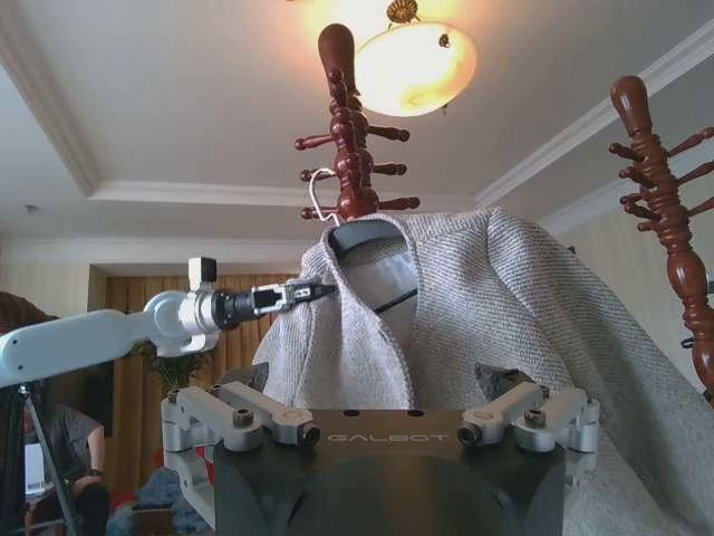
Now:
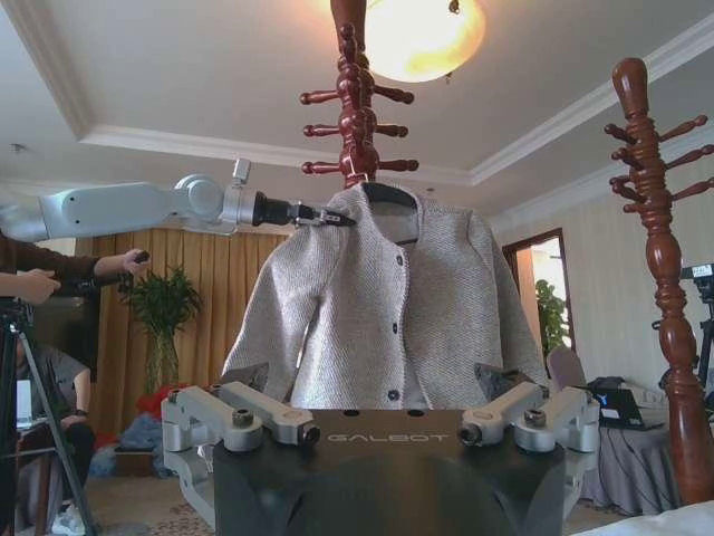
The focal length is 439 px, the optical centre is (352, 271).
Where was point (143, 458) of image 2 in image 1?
[162, 515]
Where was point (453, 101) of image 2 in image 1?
[451, 130]
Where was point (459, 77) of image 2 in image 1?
[455, 107]
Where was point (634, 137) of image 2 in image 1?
[640, 155]
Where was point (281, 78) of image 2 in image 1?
[280, 122]
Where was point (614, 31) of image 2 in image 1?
[605, 51]
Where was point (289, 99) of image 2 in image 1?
[287, 144]
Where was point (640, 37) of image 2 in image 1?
[633, 54]
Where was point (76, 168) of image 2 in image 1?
[86, 223]
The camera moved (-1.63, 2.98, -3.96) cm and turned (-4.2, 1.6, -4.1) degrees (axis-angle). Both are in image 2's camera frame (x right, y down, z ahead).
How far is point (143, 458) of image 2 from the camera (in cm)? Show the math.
Match in image 1: (162, 515)
Lens distortion: small
With the camera's turn undone = (162, 515) rotated by (4.2, -1.6, 4.1) degrees = (139, 463)
Parallax in y = 463 − 458 = 5 px, too small to triangulate
Depth ≈ 348.9 cm
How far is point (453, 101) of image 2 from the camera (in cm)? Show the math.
Match in image 1: (451, 130)
Lens distortion: small
With the camera's turn undone = (451, 130) rotated by (4.2, -1.6, 4.1) degrees = (452, 102)
Parallax in x = 452 − 453 = -1 px, too small to triangulate
Depth ≈ 307.7 cm
